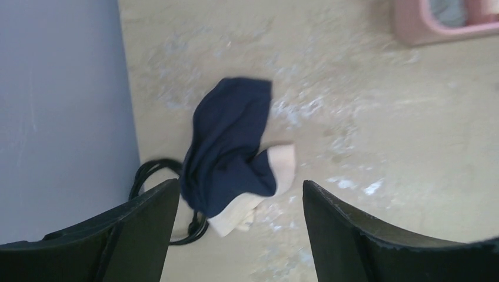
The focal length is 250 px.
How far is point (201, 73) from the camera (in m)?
0.342
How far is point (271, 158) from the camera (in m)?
0.344
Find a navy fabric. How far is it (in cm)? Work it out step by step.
Location: (226, 171)
Edge pixels: (223, 79), (229, 202)
Apparent span = √((229 − 223)² + (202 − 79)²) = 123 px
True span ≈ 15.3 cm
Depth = focal length × true span / apparent span = 250 × 15.3 / 123 = 31.1 cm
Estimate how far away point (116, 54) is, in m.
0.362
